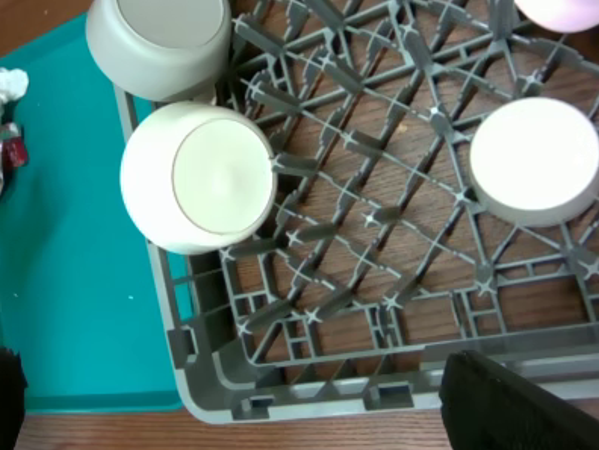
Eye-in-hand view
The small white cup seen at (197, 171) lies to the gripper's left.
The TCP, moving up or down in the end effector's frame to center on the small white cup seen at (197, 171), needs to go 54 millimetres down.
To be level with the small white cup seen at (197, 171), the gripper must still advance 239 millimetres.
